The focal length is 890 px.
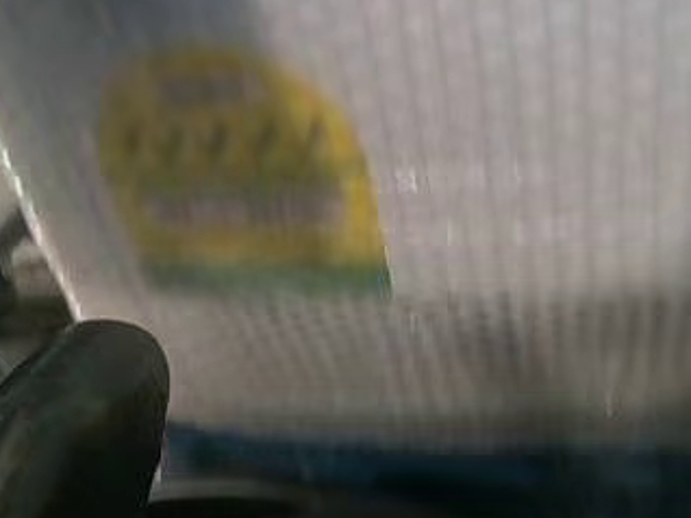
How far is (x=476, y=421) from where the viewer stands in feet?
0.92

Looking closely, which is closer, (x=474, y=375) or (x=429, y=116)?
(x=429, y=116)

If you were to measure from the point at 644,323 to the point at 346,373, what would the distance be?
3.68 inches

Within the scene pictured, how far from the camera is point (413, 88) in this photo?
216 millimetres

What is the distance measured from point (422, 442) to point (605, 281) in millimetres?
91

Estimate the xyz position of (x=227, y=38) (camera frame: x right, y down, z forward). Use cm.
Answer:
(-2.9, -5.4, 21.8)

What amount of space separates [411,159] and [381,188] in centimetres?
1.2

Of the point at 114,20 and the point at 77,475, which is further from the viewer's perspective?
the point at 114,20

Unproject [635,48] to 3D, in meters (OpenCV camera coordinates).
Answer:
(0.066, -0.048, 0.199)

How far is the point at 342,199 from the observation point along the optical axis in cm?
24.0

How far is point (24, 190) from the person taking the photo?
27.6cm

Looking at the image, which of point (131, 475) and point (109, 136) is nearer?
point (131, 475)

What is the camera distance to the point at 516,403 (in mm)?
273

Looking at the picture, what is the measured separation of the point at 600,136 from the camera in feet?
0.70

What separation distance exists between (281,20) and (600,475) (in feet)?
0.58

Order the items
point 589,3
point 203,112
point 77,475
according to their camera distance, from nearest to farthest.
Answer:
point 77,475, point 589,3, point 203,112

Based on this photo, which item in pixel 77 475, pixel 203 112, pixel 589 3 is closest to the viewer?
pixel 77 475

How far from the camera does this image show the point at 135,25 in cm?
22.3

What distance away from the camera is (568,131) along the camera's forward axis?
8.43 inches

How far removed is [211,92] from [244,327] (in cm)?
8.3

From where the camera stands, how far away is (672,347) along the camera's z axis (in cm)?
24.6

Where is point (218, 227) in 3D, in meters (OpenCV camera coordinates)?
(-0.036, -0.009, 0.257)

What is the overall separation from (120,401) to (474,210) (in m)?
0.16
